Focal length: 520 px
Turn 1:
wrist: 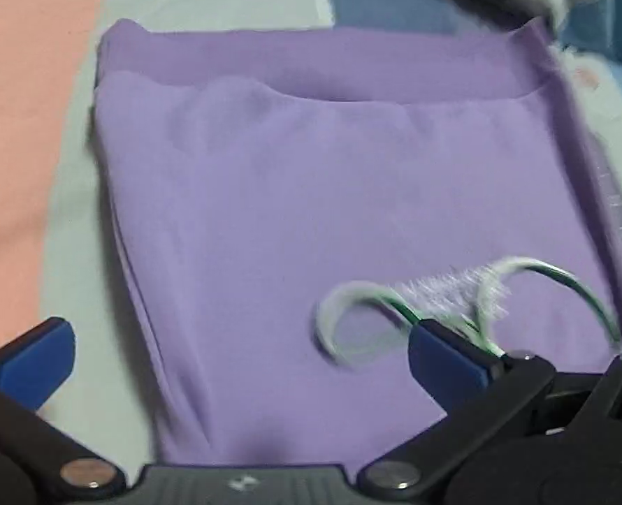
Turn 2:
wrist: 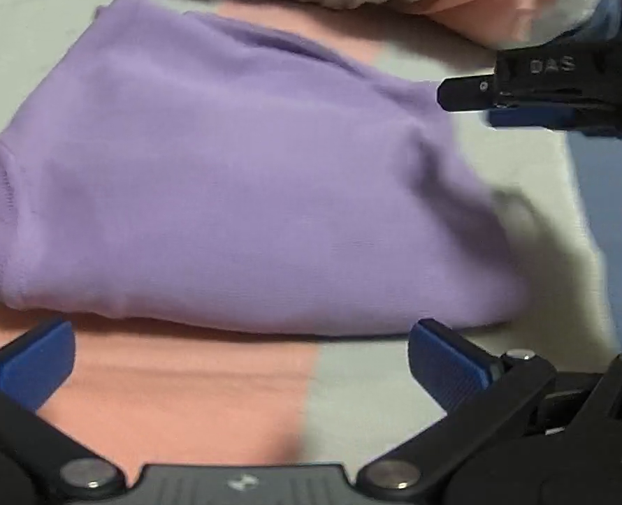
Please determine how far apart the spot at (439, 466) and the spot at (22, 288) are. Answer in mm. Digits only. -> 147
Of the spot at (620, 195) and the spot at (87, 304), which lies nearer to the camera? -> spot at (87, 304)
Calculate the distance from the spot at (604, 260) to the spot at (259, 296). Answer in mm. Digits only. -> 208
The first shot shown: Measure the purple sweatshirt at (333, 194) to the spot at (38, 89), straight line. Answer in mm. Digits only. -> 163
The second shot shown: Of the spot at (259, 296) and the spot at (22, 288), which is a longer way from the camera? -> spot at (259, 296)
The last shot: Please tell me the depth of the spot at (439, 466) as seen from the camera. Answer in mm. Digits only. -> 68
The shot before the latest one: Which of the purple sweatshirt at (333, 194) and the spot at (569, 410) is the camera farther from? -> purple sweatshirt at (333, 194)
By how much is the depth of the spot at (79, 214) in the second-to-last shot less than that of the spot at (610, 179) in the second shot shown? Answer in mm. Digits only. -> 117
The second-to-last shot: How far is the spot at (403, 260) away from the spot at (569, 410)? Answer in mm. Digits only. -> 168
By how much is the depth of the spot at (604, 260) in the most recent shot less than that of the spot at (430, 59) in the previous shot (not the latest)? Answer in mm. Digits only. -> 84
